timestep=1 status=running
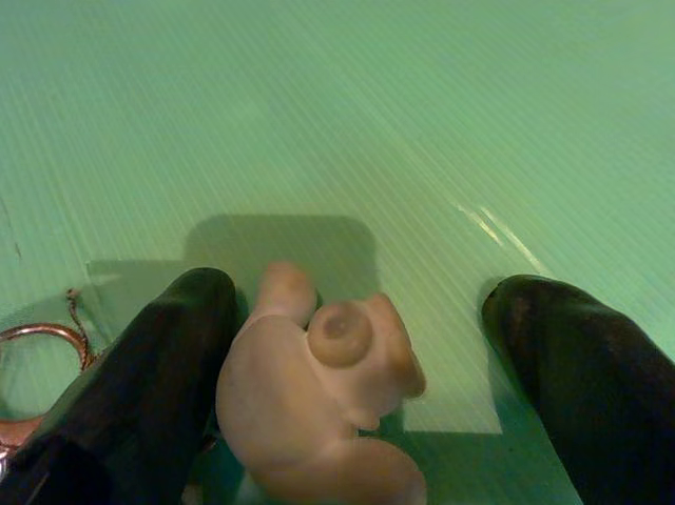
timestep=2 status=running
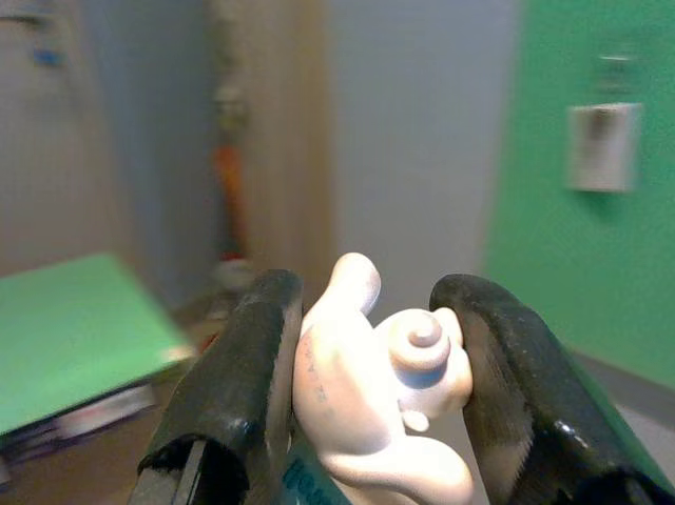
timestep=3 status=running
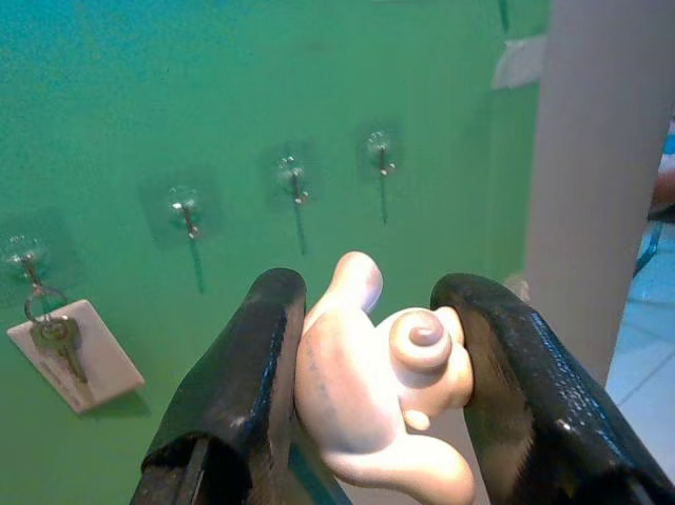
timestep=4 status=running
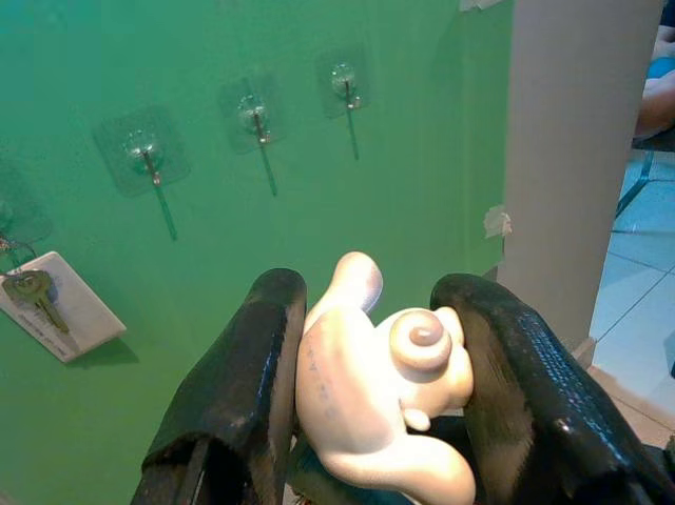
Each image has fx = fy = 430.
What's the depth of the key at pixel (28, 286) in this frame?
27.5 centimetres.
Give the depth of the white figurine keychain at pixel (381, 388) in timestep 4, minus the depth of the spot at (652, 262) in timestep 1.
-3.7 centimetres.
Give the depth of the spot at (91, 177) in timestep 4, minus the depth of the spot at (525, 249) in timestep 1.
17.2 centimetres.
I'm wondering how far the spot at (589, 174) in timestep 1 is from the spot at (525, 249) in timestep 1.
3.1 centimetres.
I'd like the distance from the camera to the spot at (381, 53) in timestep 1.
13.8 centimetres.
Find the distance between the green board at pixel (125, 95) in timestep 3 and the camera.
26.5 centimetres.
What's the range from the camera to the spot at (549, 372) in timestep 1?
8.0 centimetres.
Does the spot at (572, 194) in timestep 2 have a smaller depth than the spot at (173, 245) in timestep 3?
No.
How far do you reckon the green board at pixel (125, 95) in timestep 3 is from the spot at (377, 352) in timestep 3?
25.9 centimetres.
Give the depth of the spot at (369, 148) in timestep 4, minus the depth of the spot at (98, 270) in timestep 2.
-42.6 centimetres.
